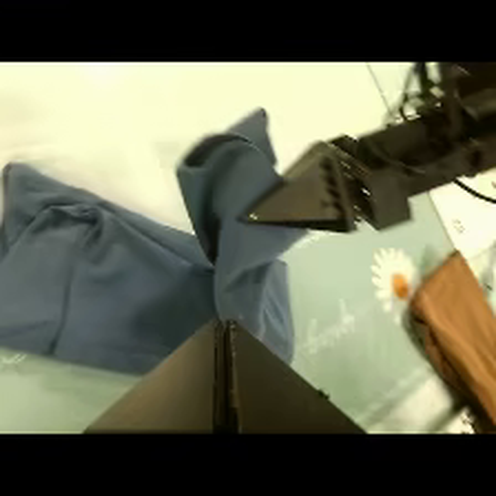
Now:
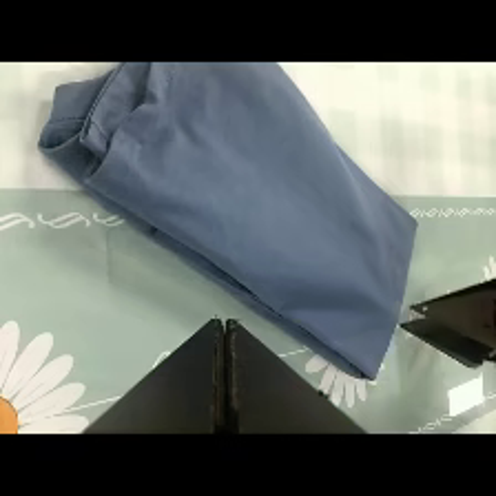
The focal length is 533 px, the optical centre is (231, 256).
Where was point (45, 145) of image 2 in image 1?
out of view
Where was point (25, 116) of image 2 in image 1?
out of view
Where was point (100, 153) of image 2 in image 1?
out of view
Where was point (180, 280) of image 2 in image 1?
[85, 391]
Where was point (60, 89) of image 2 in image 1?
out of view
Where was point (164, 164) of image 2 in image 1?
[45, 313]
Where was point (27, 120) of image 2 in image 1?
out of view
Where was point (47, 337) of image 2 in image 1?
out of view
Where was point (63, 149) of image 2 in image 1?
out of view
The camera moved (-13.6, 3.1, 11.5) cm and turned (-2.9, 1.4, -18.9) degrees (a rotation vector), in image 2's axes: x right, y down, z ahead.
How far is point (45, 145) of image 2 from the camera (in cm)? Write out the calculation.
Same point in image 1: out of view, so can't triangulate
Depth ≈ 31.0 cm
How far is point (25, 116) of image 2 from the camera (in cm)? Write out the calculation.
Same point in image 1: out of view, so can't triangulate
Depth ≈ 30.5 cm
